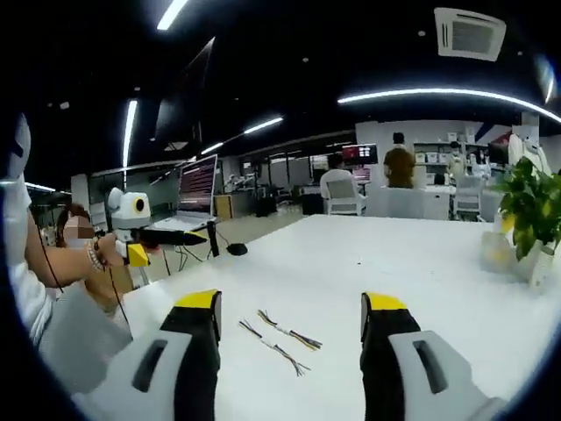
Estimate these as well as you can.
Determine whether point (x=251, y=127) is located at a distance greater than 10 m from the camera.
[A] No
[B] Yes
[A] No
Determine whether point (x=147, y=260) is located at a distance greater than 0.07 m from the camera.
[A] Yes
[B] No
[A] Yes
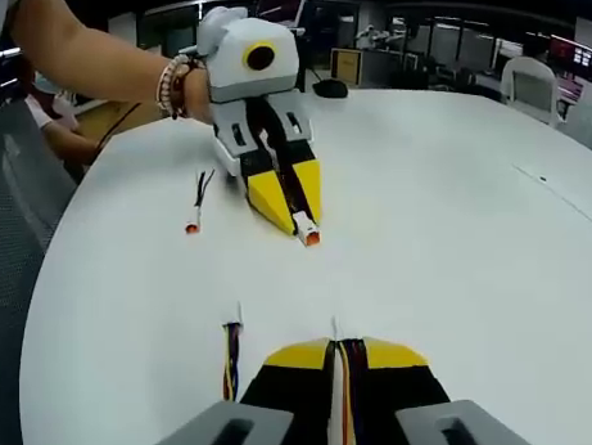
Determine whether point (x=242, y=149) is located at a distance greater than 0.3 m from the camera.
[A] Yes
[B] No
[B] No
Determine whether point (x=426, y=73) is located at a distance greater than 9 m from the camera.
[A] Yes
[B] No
[B] No
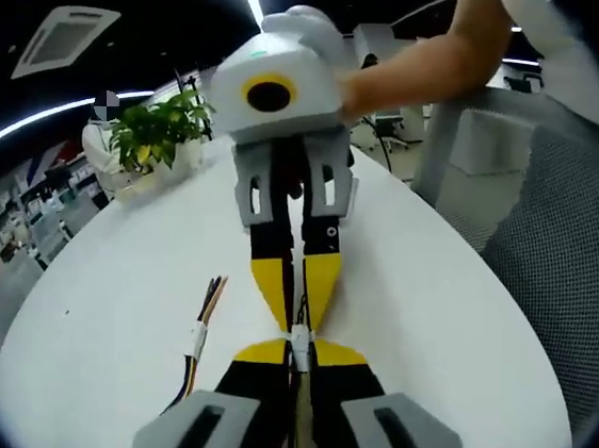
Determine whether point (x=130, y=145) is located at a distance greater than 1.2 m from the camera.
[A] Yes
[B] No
[B] No
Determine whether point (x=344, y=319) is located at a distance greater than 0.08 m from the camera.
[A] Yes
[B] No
[A] Yes
